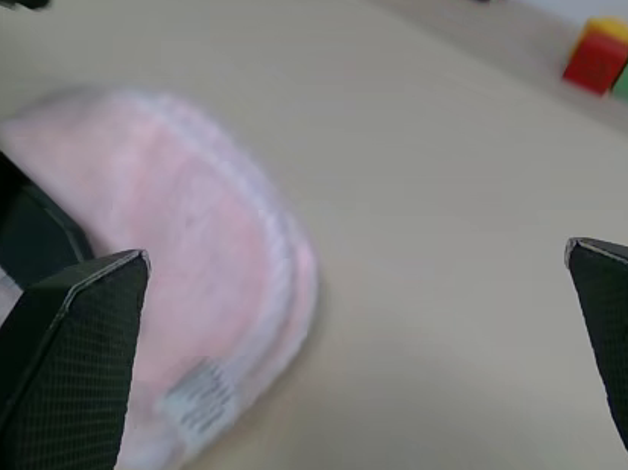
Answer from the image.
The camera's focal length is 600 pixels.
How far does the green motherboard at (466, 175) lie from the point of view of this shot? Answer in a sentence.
I can't see the green motherboard here.
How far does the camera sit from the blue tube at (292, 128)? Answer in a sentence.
I can't answer that: there isn't a blue tube in the photo.
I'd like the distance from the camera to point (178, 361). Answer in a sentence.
Along the camera's viewing axis, point (178, 361) is 0.203m out.
